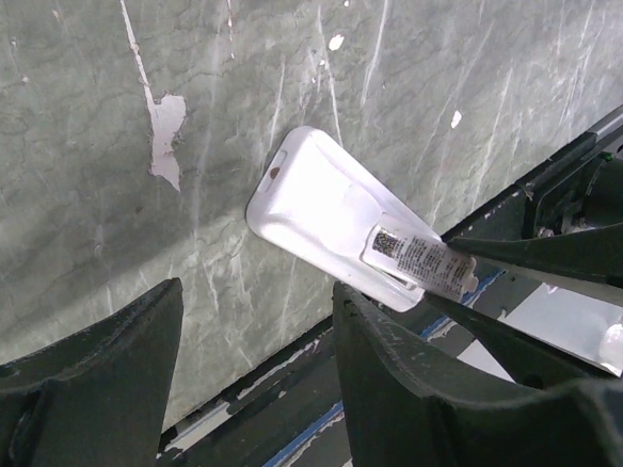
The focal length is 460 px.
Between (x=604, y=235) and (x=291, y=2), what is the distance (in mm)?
132

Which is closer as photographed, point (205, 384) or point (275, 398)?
point (205, 384)

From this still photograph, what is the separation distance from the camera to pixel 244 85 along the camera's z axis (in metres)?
0.168

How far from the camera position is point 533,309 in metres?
0.467

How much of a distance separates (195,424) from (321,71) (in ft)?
0.545

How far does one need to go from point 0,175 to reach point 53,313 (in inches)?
1.94

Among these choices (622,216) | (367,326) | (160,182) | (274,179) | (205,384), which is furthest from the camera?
(622,216)

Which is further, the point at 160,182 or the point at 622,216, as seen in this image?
the point at 622,216

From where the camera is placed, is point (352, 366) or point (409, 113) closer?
point (352, 366)

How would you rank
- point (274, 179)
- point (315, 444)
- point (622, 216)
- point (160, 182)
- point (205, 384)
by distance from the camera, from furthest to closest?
point (622, 216) → point (315, 444) → point (205, 384) → point (274, 179) → point (160, 182)

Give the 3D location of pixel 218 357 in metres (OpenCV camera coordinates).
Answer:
(-0.042, 0.056, 0.204)

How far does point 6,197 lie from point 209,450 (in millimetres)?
153

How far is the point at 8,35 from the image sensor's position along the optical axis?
0.114 m

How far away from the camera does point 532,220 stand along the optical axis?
373mm

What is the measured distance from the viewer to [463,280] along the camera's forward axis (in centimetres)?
22.7

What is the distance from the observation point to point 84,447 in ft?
0.232

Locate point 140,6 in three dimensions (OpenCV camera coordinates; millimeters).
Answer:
(-52, -68, 134)

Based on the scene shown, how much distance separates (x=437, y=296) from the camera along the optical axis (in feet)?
0.709

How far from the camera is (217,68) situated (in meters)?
0.158

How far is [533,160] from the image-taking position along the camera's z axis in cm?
35.7

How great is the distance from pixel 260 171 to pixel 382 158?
7.6 centimetres

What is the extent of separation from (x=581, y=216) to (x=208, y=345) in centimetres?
36.0

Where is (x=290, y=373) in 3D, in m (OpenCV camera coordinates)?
(-0.011, 0.074, 0.241)
